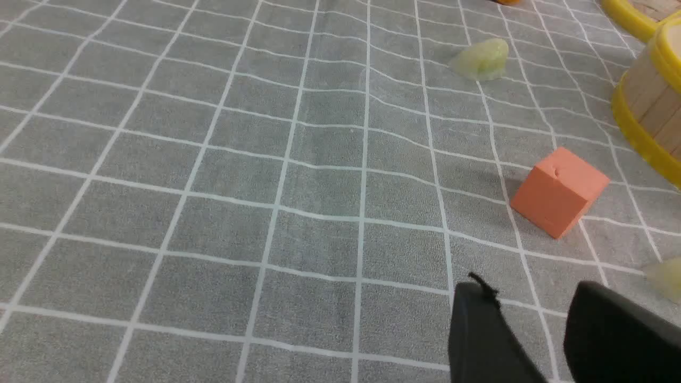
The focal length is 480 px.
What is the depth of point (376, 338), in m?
0.218
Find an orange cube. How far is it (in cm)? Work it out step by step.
Pixel: (558, 191)
Edge pixels: (535, 225), (581, 159)
Apparent span = √((581 − 535)² + (225 − 159)²) = 80 px
Real span ≈ 4.7 cm
Depth = focal length × real span ÷ apparent span = 480 × 4.7 ÷ 80 = 28.2 cm
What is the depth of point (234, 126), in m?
0.296
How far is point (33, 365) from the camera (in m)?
0.179
